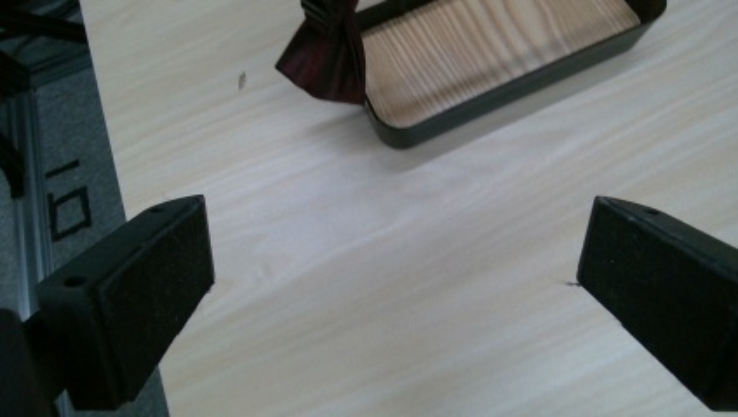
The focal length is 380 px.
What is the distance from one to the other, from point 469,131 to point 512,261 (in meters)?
0.091

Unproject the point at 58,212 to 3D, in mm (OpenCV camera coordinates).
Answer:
(-820, 11, 988)

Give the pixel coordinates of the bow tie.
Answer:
(322, 56)

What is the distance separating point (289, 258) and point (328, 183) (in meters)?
0.056

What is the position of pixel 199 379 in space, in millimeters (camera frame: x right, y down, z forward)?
(-103, 104, 228)

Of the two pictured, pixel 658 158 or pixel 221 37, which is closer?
pixel 658 158

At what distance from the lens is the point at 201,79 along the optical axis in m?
0.295

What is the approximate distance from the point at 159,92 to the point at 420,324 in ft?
0.861

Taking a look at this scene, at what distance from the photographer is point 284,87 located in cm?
28.3

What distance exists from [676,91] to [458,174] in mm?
156

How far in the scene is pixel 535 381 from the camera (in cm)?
20.8

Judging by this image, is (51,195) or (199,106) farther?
(51,195)

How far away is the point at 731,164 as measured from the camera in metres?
0.231

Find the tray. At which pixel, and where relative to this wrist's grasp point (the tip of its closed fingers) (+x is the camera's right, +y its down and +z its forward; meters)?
(523, 82), offset (0.087, -0.082, 0.126)

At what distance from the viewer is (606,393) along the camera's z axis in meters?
0.203

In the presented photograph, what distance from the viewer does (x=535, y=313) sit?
219 mm

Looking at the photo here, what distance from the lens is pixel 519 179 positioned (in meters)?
0.243

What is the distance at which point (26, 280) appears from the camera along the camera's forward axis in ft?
3.092

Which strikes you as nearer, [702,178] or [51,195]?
[702,178]
